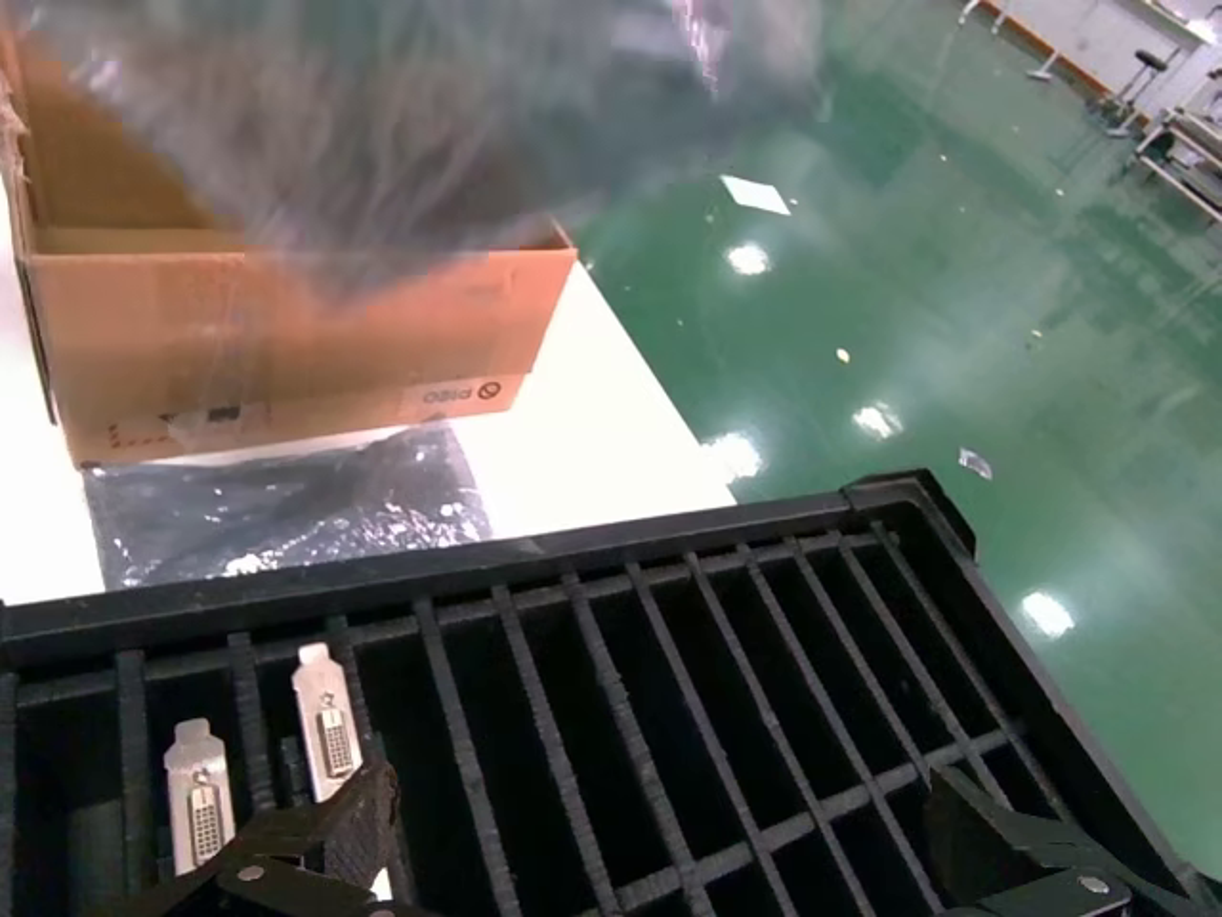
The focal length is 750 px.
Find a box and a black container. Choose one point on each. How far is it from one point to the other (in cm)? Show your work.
Box: pixel (184, 344), depth ≈ 41.6 cm
Black container: pixel (684, 715), depth ≈ 38.6 cm
Offset across the image ≈ 34.0 cm
Depth offset = 41.6 - 38.6 = 3.0 cm
Straight-line distance = √(offset across the image² + depth offset²) = √(34.0² + 3.0²) = 34.1 cm
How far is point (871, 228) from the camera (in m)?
2.98
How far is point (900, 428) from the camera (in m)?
2.16
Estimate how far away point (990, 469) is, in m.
2.23
